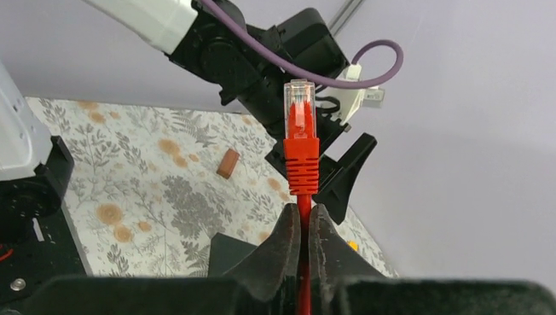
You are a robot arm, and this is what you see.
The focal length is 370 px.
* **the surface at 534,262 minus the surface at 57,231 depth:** 21.5 cm
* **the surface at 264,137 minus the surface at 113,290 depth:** 99.4 cm
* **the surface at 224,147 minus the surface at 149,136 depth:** 12.2 cm
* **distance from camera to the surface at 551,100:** 72.2 cm
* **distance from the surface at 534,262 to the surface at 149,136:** 86.3 cm
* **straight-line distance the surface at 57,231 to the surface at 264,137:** 58.4 cm
